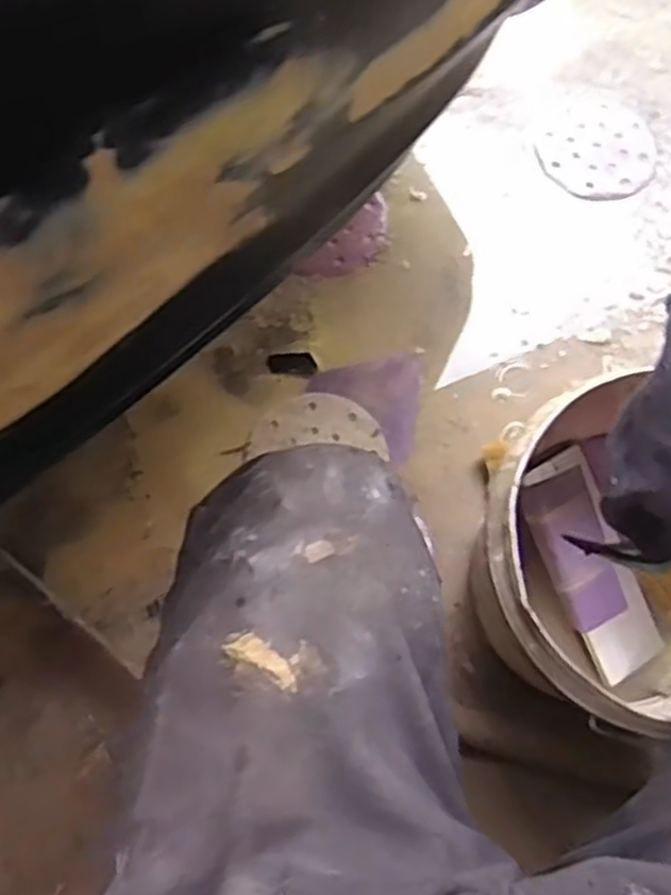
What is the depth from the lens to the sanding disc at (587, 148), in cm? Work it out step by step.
Edges: (532, 148), (656, 148)
Real size across the view ~ 15.0 cm
Apparent size = 656 - 532 = 124 px
Focal length ~ 830 px
Distance = focal length * real size / apparent size = 830 * 15.0 / 124 = 100.4 cm
